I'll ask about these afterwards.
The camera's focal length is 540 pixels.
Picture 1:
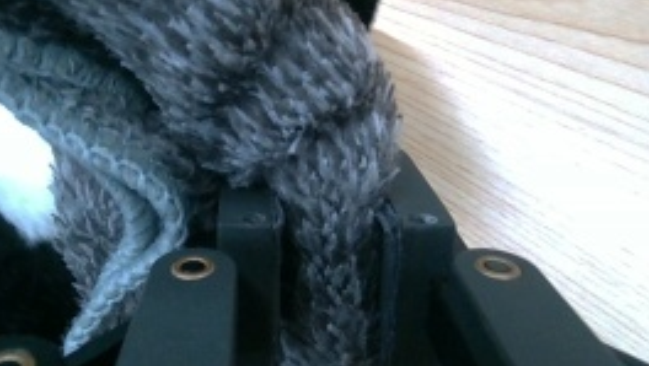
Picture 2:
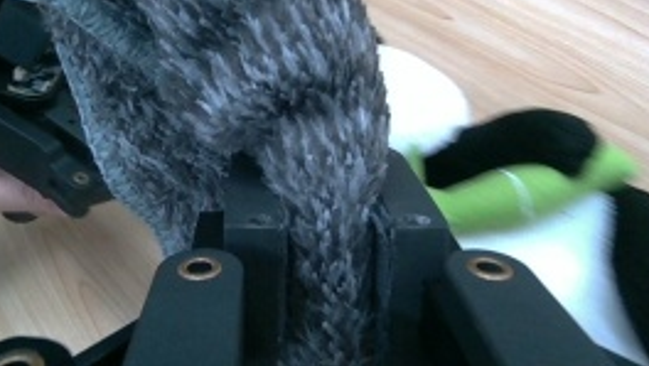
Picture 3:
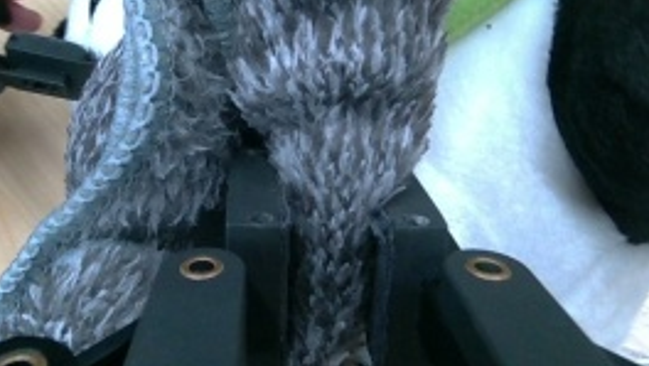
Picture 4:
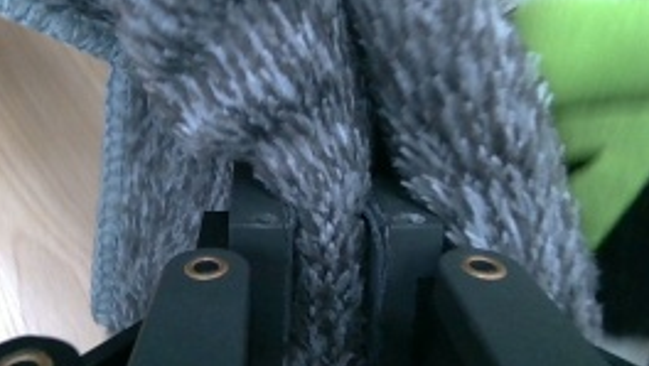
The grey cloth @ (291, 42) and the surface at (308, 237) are 30 millimetres apart.
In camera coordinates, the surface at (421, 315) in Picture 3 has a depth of 80 millimetres.
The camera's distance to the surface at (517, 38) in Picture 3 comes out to 129 millimetres.
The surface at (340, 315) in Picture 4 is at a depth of 84 millimetres.
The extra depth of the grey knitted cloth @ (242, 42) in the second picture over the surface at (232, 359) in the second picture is 22 millimetres.
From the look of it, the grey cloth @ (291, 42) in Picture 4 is 79 millimetres from the camera.
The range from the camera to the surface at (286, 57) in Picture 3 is 80 millimetres.
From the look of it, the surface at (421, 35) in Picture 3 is 82 millimetres from the camera.
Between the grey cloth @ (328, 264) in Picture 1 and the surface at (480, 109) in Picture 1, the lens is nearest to the grey cloth @ (328, 264) in Picture 1.
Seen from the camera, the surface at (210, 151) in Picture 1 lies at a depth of 85 millimetres.
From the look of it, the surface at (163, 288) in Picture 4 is 66 millimetres from the camera.
